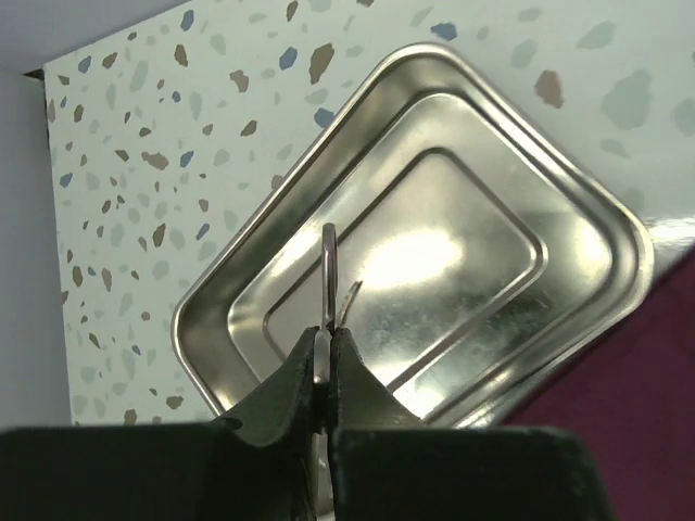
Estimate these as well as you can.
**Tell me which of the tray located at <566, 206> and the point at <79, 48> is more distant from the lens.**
The point at <79, 48> is further.

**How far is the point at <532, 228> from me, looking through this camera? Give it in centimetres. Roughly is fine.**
I'd estimate 22 centimetres.

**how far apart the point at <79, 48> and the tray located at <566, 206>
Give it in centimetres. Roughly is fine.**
About 42 centimetres apart.

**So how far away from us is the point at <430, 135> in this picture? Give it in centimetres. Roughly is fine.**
I'd say 24 centimetres.

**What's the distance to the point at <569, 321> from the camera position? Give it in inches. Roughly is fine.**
It's 8 inches away.

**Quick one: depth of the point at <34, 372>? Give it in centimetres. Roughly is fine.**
40 centimetres from the camera.

